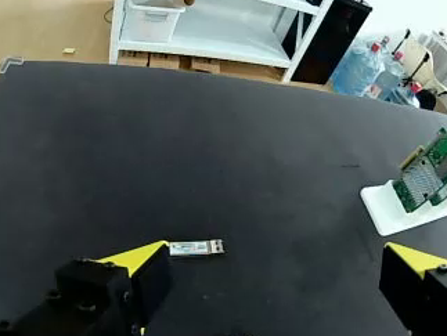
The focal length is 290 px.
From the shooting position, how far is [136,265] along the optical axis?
0.092m

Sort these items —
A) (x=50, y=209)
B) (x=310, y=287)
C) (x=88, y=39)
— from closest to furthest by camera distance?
(x=50, y=209) < (x=310, y=287) < (x=88, y=39)

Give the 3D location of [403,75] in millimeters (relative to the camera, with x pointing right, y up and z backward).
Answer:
(1422, 732, -1917)

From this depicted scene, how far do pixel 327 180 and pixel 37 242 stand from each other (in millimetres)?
362

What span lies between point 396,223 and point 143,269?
0.392m

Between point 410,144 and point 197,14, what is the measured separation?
1681 mm

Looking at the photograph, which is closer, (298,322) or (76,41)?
(298,322)

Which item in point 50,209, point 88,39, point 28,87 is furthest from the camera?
point 88,39

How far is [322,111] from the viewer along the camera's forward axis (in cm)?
48.4

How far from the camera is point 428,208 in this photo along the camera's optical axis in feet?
1.329

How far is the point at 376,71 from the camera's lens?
178.9 centimetres

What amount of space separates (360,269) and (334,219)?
7.4cm

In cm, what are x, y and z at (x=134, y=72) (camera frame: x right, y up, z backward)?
(-13.5, 13.6, -40.0)

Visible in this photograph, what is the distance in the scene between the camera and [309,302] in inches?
10.65

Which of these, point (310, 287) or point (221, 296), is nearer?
point (221, 296)

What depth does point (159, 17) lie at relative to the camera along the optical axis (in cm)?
132.4

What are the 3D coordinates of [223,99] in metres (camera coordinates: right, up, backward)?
(-0.001, 0.102, -0.426)

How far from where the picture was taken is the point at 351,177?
0.405m

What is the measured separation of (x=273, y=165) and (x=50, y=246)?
11.07 inches

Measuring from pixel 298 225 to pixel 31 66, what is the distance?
0.427m

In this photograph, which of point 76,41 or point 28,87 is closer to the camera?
point 28,87

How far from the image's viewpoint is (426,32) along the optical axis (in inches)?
87.47

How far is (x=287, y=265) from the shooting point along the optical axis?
292 millimetres
